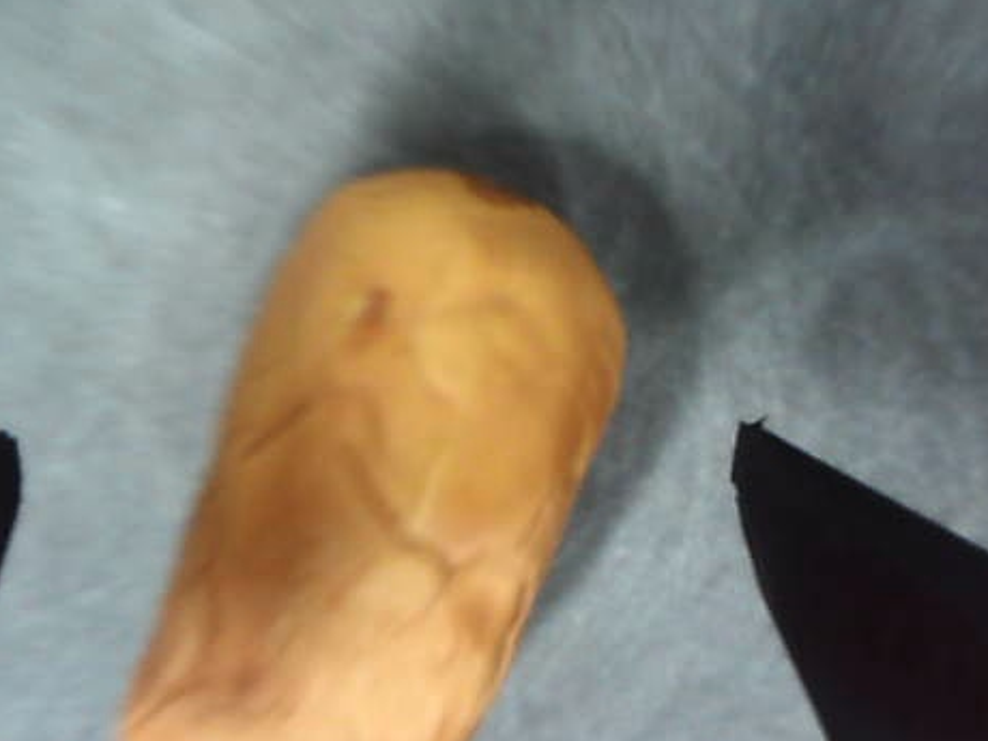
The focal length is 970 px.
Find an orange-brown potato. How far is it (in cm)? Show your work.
Pixel: (426, 391)
Edges: (222, 433), (553, 553)
Size in the image = √((553 - 222)² + (553 - 433)²) = 352 px
True size ≈ 4.4 cm
Distance from the camera = focal length × true size / size in the image = 970 × 4.4 / 352 = 12.1 cm
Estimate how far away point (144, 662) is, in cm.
12.7
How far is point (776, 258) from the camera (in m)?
0.14
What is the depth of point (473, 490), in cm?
11.1
